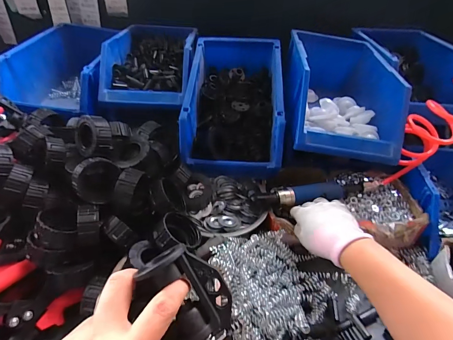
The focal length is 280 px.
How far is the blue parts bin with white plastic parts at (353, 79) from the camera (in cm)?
62.0
